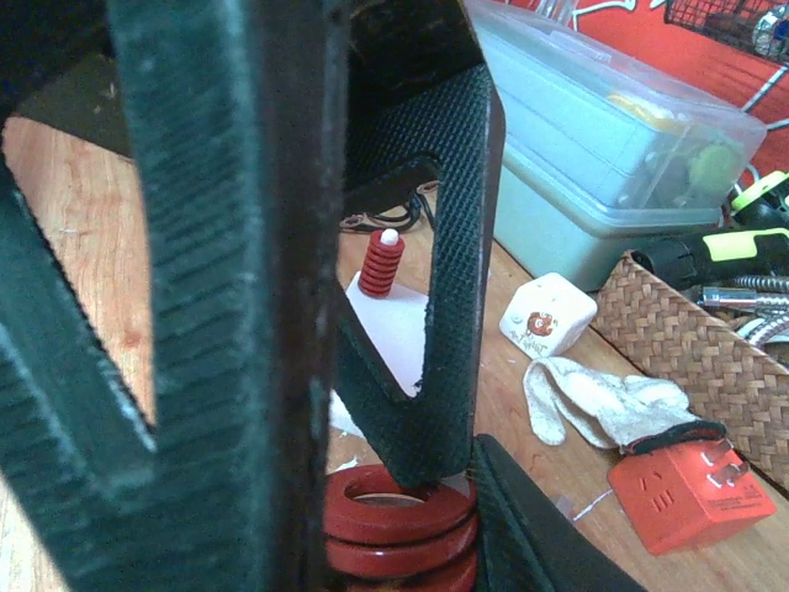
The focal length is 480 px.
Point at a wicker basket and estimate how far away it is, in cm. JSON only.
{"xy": [709, 333], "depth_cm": 40.1}
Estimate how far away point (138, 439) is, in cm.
4.0
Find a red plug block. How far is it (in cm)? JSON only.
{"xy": [684, 484], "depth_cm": 28.9}
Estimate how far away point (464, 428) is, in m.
0.083
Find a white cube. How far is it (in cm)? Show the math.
Position in the image: (547, 315)
Edge pixels: (521, 351), (570, 283)
Apparent span = sqrt((570 - 521)^2 + (351 - 283)^2) = 84 px
Actual span ≈ 7.6 cm
Distance = focal length * actual span / apparent span = 480 * 7.6 / 84 = 43.4 cm
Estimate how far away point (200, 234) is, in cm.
3.1
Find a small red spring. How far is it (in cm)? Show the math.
Position in the image: (381, 263)
Edge pixels: (372, 296), (391, 230)
Apparent span = sqrt((391 - 372)^2 + (296 - 230)^2) = 69 px
Actual span ≈ 6.1 cm
Distance = focal length * actual span / apparent span = 480 * 6.1 / 69 = 42.4 cm
